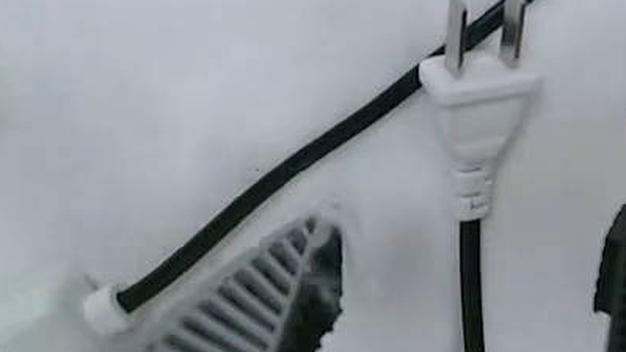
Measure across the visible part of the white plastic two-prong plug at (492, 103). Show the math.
Actual size: about 2.1 cm
Opposite edges: (438, 114), (530, 96)
Size in the image = sqrt((530 - 438)^2 + (114 - 96)^2) = 94 px
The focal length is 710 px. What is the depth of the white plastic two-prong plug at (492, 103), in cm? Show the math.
Depth = focal length * actual size / size in the image = 710 * 2.1 / 94 = 15.9 cm
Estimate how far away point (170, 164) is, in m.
0.166
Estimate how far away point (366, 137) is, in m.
0.163
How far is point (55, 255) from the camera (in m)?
0.178
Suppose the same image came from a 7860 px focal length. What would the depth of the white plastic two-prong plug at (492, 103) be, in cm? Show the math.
Depth = focal length * actual size / size in the image = 7860 * 2.1 / 94 = 175.6 cm
